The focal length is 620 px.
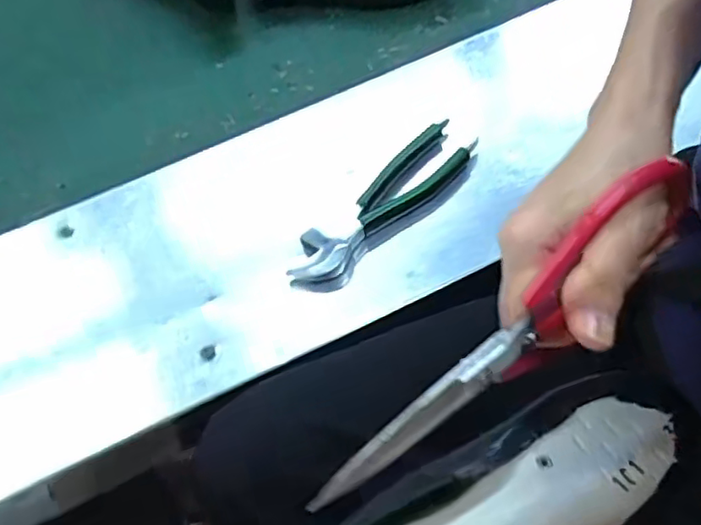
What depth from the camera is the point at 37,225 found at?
56.9 centimetres

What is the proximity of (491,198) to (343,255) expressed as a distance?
13.5 cm

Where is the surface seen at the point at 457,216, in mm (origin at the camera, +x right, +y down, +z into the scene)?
(89, -35, 516)

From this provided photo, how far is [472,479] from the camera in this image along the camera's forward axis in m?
0.284

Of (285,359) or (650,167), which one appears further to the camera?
(285,359)

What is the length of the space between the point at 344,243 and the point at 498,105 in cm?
22.6

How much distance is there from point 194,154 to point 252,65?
14.9cm

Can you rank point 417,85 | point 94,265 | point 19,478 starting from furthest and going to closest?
point 417,85 > point 94,265 > point 19,478

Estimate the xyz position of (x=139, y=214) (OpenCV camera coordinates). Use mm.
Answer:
(-181, -37, 564)

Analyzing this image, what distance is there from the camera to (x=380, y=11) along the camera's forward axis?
72.0 cm

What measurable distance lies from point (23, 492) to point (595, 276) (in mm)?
412

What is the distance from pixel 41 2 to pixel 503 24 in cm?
53.0

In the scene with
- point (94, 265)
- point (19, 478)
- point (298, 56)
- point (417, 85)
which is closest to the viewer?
point (19, 478)

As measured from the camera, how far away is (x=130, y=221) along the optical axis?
56.2cm

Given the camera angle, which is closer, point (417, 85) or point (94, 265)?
point (94, 265)

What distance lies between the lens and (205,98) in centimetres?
67.3

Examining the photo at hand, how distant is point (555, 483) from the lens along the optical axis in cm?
27.4

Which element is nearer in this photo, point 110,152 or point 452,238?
point 452,238

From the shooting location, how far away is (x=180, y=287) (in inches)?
20.42

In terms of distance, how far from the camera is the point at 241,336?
0.480 meters

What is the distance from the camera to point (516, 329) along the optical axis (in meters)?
0.246

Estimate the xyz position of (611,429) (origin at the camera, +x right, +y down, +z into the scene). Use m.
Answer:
(0.132, 0.084, 0.293)

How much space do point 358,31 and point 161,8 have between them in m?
0.236
